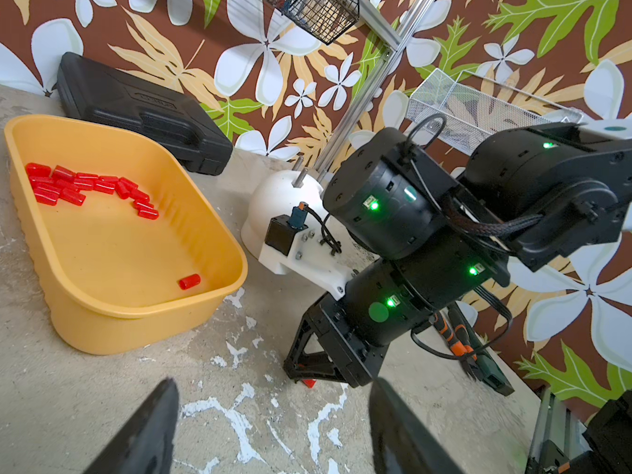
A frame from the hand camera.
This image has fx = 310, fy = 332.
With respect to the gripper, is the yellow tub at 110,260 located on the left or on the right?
Left

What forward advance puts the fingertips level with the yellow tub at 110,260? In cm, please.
19.3cm

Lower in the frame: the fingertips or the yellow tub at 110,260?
The fingertips

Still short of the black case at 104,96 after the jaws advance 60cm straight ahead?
No

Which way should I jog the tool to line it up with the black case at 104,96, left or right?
Left

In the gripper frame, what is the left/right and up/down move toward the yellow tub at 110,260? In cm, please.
16.2cm left, then 8.3cm down

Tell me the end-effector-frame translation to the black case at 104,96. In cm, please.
23.1cm left, then 3.5cm up, then 38.3cm forward

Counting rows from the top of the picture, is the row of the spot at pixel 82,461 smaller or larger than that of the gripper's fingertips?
Larger

